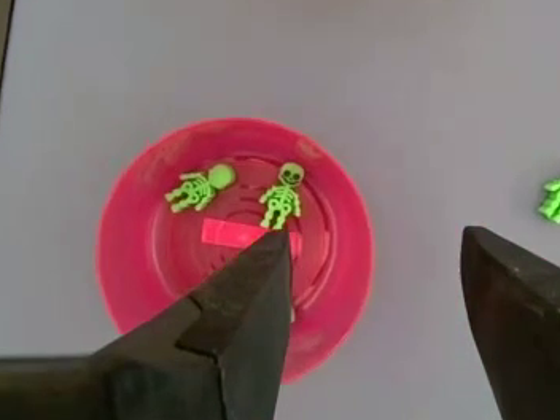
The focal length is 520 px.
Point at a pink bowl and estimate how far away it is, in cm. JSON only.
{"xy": [163, 248], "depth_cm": 25.7}
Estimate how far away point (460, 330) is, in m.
0.27
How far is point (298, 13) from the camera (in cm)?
26.2
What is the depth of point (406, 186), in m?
0.27
